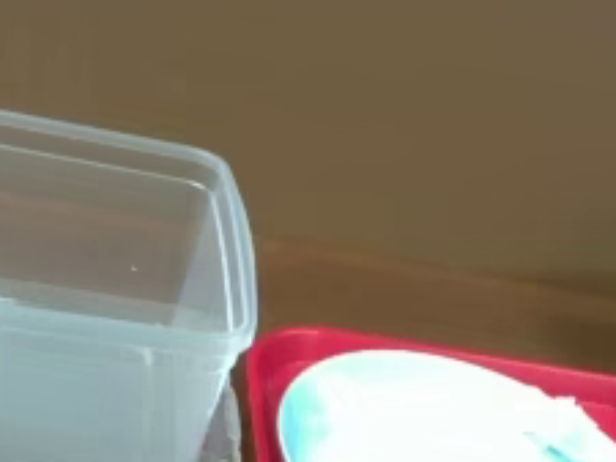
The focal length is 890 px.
What is the distance between the camera and the point at (x=439, y=168)?
a. 0.646 m
b. 1.744 m
c. 1.062 m
d. 0.393 m

a. 0.646 m

Which one is deeper in the image, the point at (x=72, y=61) or the point at (x=439, y=427)?
a. the point at (x=439, y=427)
b. the point at (x=72, y=61)

b. the point at (x=72, y=61)

Can you measure the point at (x=9, y=94) to the point at (x=428, y=168)?
a. 0.288 m
b. 0.063 m
c. 0.029 m
d. 0.135 m

a. 0.288 m

What is the depth value of the point at (x=507, y=102)?
a. 1.159 m
b. 0.634 m
c. 0.347 m
d. 0.190 m

b. 0.634 m

If I drew a straight line from the point at (x=507, y=102) to the point at (x=72, y=61), how long would it be?
a. 0.294 m
b. 0.501 m

a. 0.294 m

i need the depth for the point at (x=609, y=326)
a. 0.307 m
b. 0.652 m

b. 0.652 m

What is the Euclidean distance between the point at (x=439, y=427) and the point at (x=609, y=326)?
a. 0.390 m
b. 0.168 m
c. 0.256 m
d. 0.594 m

c. 0.256 m

